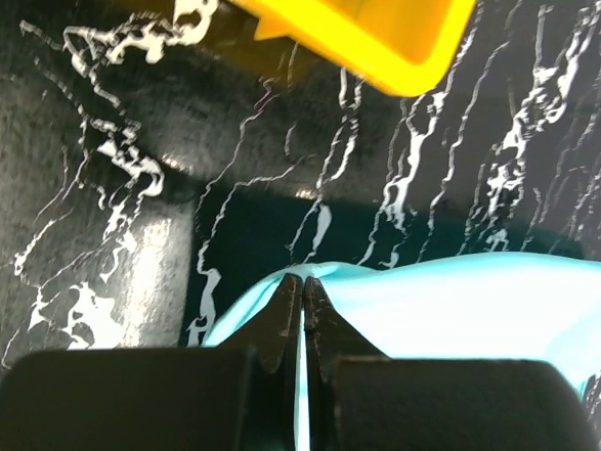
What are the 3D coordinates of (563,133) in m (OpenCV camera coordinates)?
(0.222, -0.078, 0.331)

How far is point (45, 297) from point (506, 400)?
7.68 inches

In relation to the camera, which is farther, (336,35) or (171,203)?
(171,203)

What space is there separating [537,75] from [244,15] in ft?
0.75

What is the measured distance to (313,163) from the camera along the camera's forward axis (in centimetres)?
22.2

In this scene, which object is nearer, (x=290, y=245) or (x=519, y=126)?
(x=290, y=245)

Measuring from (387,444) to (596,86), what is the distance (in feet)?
1.36

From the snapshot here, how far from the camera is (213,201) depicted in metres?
0.20

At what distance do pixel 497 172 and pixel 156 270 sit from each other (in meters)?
0.25

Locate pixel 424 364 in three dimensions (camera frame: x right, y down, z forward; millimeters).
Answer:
(10, 12, 33)

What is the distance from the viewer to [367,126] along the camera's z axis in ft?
0.76

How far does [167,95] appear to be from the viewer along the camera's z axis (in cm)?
17.5

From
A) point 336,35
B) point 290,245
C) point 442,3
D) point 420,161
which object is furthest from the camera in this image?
point 420,161

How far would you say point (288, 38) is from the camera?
193 mm

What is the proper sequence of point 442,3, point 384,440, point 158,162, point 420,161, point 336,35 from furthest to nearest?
point 420,161
point 158,162
point 442,3
point 336,35
point 384,440

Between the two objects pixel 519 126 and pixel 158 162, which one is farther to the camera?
pixel 519 126

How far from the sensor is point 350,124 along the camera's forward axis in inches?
8.87

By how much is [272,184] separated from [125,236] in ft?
0.25

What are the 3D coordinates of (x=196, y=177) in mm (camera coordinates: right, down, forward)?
(-50, -23, 192)

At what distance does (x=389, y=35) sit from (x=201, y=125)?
3.71 inches

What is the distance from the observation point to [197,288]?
21.1 cm

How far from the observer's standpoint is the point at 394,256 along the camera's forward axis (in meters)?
0.28

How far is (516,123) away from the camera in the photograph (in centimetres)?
29.6
